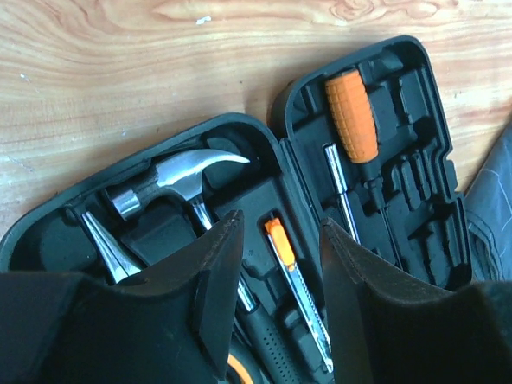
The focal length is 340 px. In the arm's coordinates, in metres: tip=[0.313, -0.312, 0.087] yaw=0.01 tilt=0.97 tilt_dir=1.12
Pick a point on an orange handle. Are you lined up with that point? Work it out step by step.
Orange handle: at (348, 99)
Spot straight below the gripper: (236, 209)
Error right in the picture: about 0.076 m
Error up in the picture: about 0.069 m
Picture right, in the arm's axes = (cos(yaw), sin(yaw)) = (cos(0.01), sin(0.01)) = (1.000, 0.010)
Picture up, in the arm's axes = (-sin(yaw), cos(yaw)) = (-0.010, 1.000)
Move = error right * picture right + error up * picture up = 0.076 * (1.000, 0.010) + 0.069 * (-0.010, 1.000) = (0.075, 0.070) m
Goal = tip + move = (0.313, -0.312) + (0.075, 0.070) = (0.388, -0.242) m
Length of the move = sqrt(0.075^2 + 0.070^2) = 0.103 m
Lined up (within 0.02 m)? 0.103 >= 0.02, so no
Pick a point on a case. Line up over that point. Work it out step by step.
Case: at (285, 182)
Spot straight below the gripper: (236, 209)
Error right in the picture: about 0.029 m
Error up in the picture: about 0.015 m
Picture right, in the arm's axes = (cos(yaw), sin(yaw)) = (cos(0.01), sin(0.01)) = (1.000, 0.010)
Picture up, in the arm's axes = (-sin(yaw), cos(yaw)) = (-0.010, 1.000)
Move = error right * picture right + error up * picture up = 0.029 * (1.000, 0.010) + 0.015 * (-0.010, 1.000) = (0.029, 0.015) m
Goal = tip + move = (0.313, -0.312) + (0.029, 0.015) = (0.342, -0.297) m
Length of the move = sqrt(0.029^2 + 0.015^2) = 0.033 m
Lined up before moving (within 0.02 m)? 0.033 >= 0.02, so no
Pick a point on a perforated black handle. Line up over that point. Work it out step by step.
Perforated black handle: at (262, 331)
Spot straight below the gripper: (236, 209)
Error right in the picture: about 0.024 m
Error up in the picture: about -0.079 m
Picture right, in the arm's axes = (cos(yaw), sin(yaw)) = (cos(0.01), sin(0.01)) = (1.000, 0.010)
Picture up, in the arm's axes = (-sin(yaw), cos(yaw)) = (-0.010, 1.000)
Move = error right * picture right + error up * picture up = 0.024 * (1.000, 0.010) + (-0.079) * (-0.010, 1.000) = (0.025, -0.079) m
Goal = tip + move = (0.313, -0.312) + (0.025, -0.079) = (0.338, -0.391) m
Length of the move = sqrt(0.025^2 + (-0.079)^2) = 0.083 m
Lined up before moving (within 0.02 m)? 0.083 >= 0.02, so no
